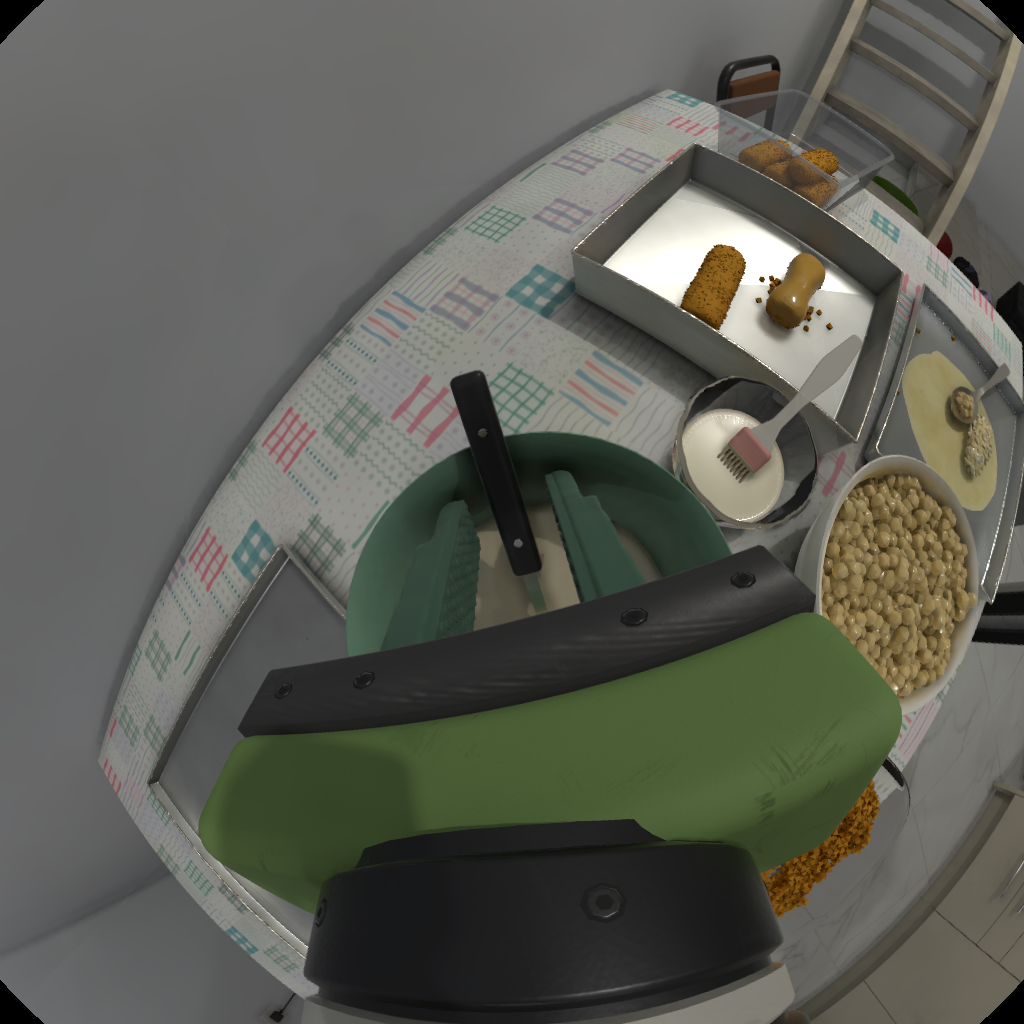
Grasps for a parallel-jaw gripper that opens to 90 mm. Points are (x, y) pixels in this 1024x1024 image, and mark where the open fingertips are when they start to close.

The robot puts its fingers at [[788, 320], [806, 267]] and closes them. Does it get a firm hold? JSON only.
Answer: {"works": false, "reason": "finger_hits_object"}

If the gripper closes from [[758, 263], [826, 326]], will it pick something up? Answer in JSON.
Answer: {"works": true}

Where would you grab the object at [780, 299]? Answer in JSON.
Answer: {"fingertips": [[768, 278], [816, 312]]}

